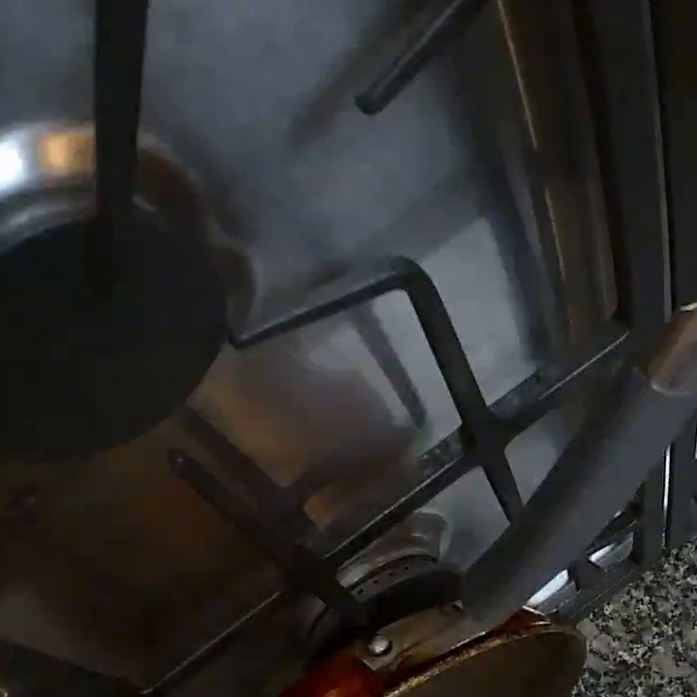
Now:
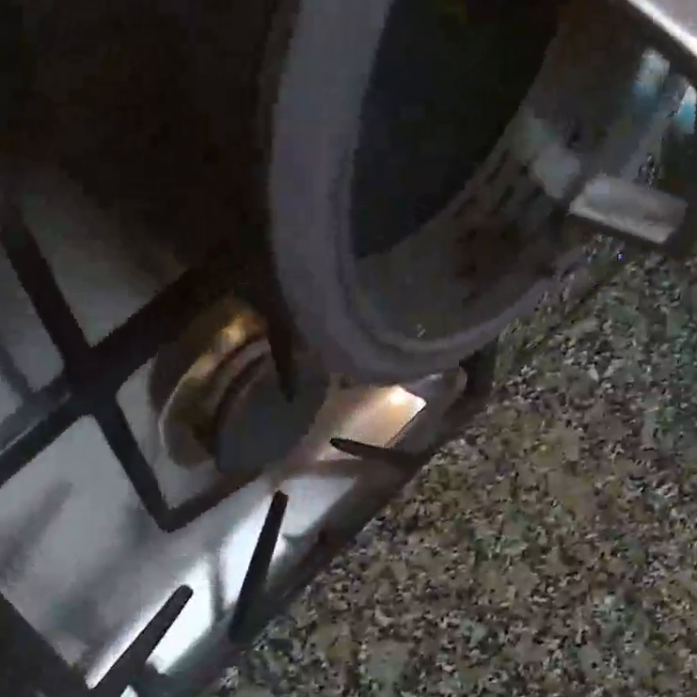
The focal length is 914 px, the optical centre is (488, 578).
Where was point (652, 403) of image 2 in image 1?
out of view
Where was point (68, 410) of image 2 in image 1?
out of view
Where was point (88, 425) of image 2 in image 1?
out of view
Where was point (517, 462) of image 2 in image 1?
out of view
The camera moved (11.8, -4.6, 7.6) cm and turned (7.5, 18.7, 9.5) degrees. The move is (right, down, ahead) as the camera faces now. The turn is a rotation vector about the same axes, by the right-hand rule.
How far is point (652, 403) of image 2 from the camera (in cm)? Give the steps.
In image 1: out of view, so can't triangulate
Depth by eye ≈ 65.5 cm
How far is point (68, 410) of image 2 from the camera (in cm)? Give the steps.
In image 1: out of view, so can't triangulate
Depth by eye ≈ 28.4 cm
